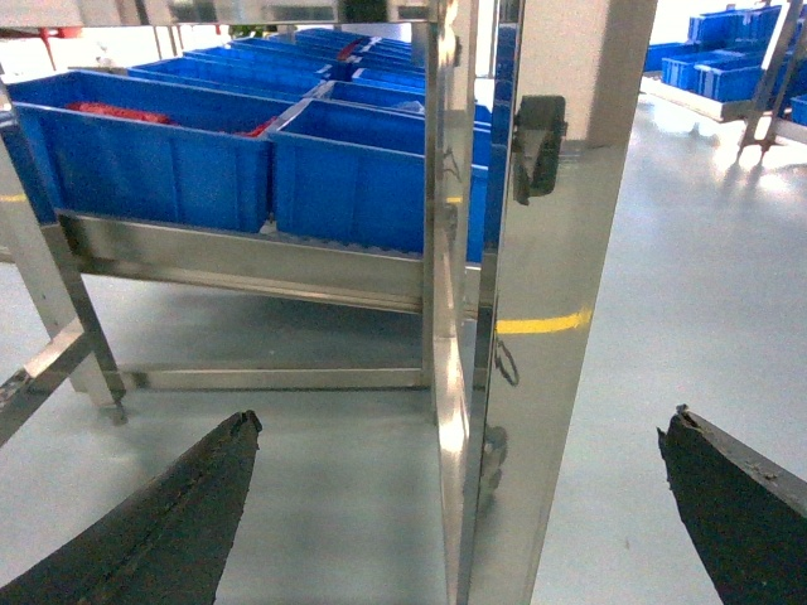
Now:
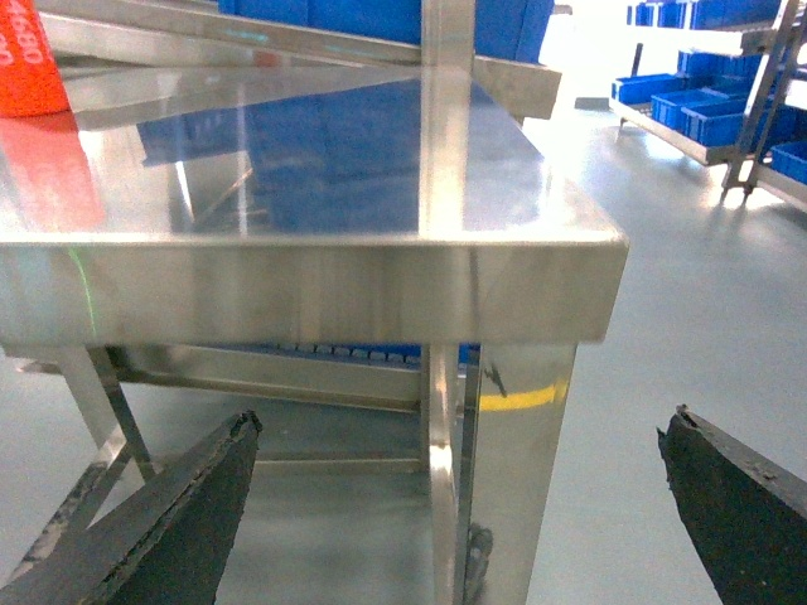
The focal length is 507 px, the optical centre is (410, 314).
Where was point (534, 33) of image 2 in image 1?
out of view
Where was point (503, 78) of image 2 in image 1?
out of view
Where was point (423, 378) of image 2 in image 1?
[426, 270]
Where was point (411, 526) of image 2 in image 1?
[411, 439]
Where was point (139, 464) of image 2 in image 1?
[100, 362]
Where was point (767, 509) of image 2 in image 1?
on the gripper
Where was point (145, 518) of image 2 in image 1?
on the gripper
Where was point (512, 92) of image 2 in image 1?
out of view
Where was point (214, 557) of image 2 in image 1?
on the gripper
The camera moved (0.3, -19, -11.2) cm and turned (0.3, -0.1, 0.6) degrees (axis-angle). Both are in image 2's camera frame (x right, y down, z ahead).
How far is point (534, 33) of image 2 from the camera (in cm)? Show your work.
Match in image 1: out of view, so can't triangulate
Estimated depth ≈ 70.7 cm
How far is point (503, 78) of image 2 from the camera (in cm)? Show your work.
Match in image 1: out of view, so can't triangulate
Estimated depth ≈ 70.4 cm
